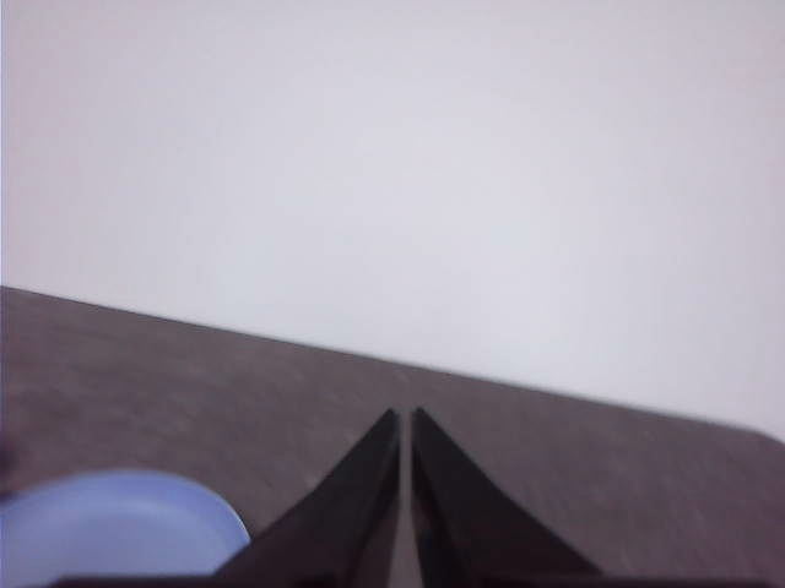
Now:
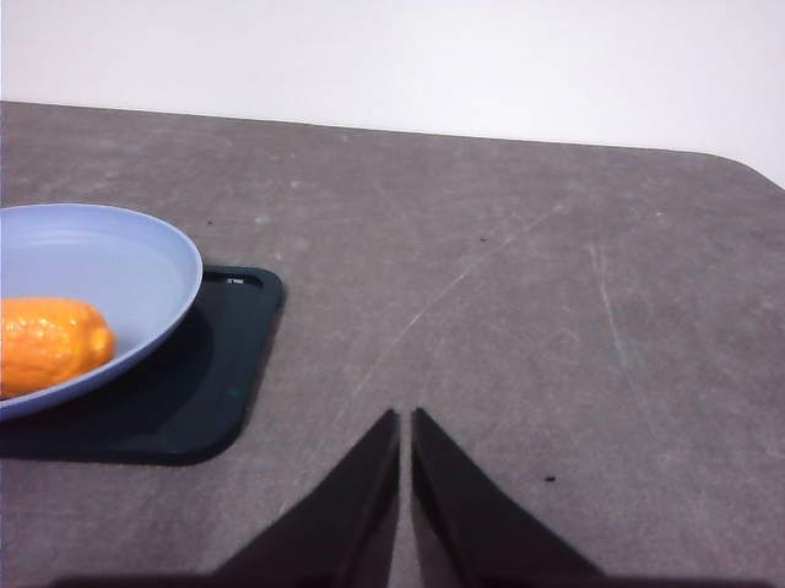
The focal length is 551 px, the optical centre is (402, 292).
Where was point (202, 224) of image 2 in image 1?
[262, 484]
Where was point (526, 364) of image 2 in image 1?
out of view
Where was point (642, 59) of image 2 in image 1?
[689, 337]
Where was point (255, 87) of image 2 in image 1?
[331, 320]
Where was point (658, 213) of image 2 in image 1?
[701, 511]
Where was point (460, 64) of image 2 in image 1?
[515, 322]
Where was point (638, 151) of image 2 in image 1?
[687, 415]
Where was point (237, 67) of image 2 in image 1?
[318, 304]
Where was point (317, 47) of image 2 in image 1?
[389, 295]
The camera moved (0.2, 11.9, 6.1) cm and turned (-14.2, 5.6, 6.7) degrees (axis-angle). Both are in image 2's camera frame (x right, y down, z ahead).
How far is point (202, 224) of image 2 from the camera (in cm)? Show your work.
In image 1: (262, 484)
Lens distortion: small
Corrected for the turn = (262, 484) rotated by (14.2, -5.6, -6.7) degrees = (228, 361)
Shift in y = 361 - 224 = 137 px
Pixels from centre = 361 - 292 = 69 px
Depth = (focal length × move down - pixels from centre × move ahead) / shift = (551 × 11.9 - 69 × 6.1) / 137 = (6556.9 - 420.9) / 137 = 6136 / 137 = 44.8 cm
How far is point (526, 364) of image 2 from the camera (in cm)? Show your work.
In image 1: out of view, so can't triangulate
Depth ≈ 34.0 cm
